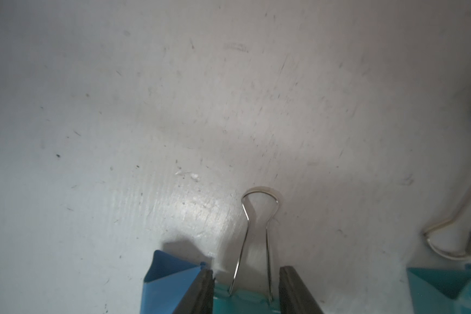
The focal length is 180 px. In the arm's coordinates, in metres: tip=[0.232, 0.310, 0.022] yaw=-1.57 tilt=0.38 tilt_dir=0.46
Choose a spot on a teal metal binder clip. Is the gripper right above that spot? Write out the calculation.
Teal metal binder clip: at (245, 305)
Where the gripper would land: (239, 262)
Offset right in the image ~ 0.004 m
Offset up in the image ~ -0.017 m
Image right, in the arm's axes = (cos(yaw), sin(yaw)) = (cos(-1.57), sin(-1.57)) = (0.001, -1.000)
Image up, in the arm's axes = (-sin(yaw), cos(yaw)) = (1.000, 0.001)
Move = offset right * image right + offset up * image up = 0.004 * (0.001, -1.000) + (-0.017) * (1.000, 0.001) = (-0.017, -0.004) m
Target = tip + move = (0.232, 0.310) + (-0.017, -0.004) = (0.215, 0.306) m
Length of the move = sqrt((-0.017)**2 + (-0.004)**2) = 0.017 m
Lined up (within 0.02 m)? 0.017 < 0.02, so yes
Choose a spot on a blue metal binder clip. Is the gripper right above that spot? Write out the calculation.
Blue metal binder clip: at (169, 275)
Where the gripper would land: (239, 262)
Offset right in the image ~ -0.035 m
Offset up in the image ~ -0.002 m
Image right, in the arm's axes = (cos(yaw), sin(yaw)) = (cos(-1.57), sin(-1.57)) = (0.001, -1.000)
Image up, in the arm's axes = (-sin(yaw), cos(yaw)) = (1.000, 0.001)
Move = offset right * image right + offset up * image up = -0.035 * (0.001, -1.000) + (-0.002) * (1.000, 0.001) = (-0.002, 0.035) m
Target = tip + move = (0.232, 0.310) + (-0.002, 0.035) = (0.230, 0.345) m
Length of the move = sqrt((-0.002)**2 + 0.035**2) = 0.035 m
Lined up (within 0.02 m)? 0.035 >= 0.02, so no
